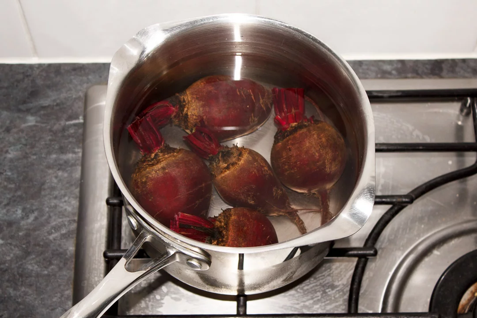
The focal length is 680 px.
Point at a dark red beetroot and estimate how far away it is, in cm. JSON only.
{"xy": [305, 149], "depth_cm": 53.1}
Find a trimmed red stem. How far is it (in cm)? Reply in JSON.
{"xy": [191, 226], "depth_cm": 50.5}
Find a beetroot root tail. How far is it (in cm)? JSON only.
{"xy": [325, 207], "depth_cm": 52.8}
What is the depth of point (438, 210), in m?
0.566
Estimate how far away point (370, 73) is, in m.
0.651
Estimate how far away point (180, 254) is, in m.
0.453
